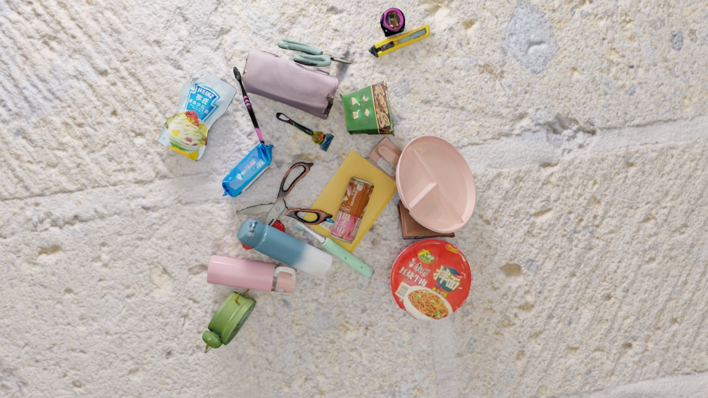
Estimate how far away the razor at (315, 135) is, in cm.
116.8
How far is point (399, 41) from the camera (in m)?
1.165
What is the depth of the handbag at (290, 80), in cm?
109.7
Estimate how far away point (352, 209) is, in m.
1.135
